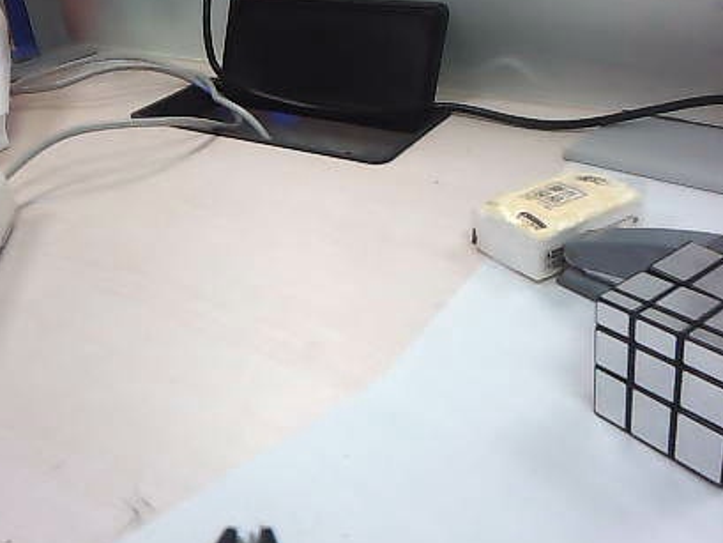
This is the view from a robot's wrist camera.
Prompt: Estimate depth: point (232,167). Reply in plain English.
Response: Approximately 58.7 centimeters.

Prompt: Estimate depth: the white paper sheet at (488,512). Reply in plain English.
Response: Approximately 30.4 centimeters.

Prompt: Estimate depth: point (478,402). Reply in plain English.
Response: Approximately 35.4 centimeters.

